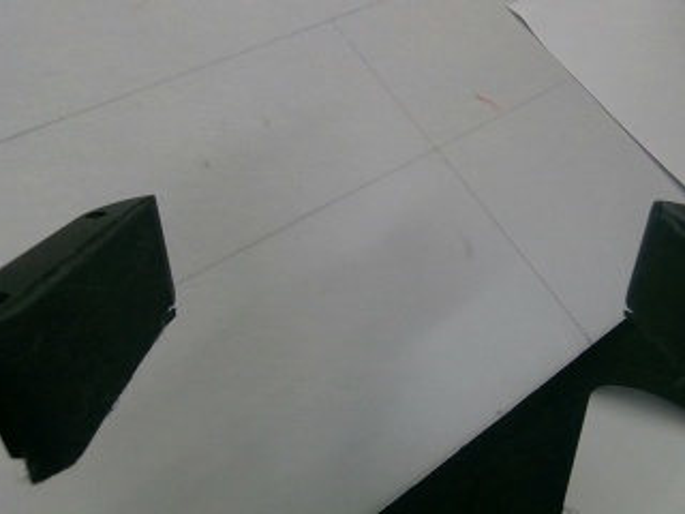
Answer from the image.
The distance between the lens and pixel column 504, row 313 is 18.4 cm.
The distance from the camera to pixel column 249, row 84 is 21.9 cm.
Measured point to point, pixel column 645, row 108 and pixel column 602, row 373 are 14.3 cm apart.
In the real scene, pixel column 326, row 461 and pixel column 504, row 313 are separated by 8.8 cm, point to point.
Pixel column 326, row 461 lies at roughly 15.8 cm from the camera.
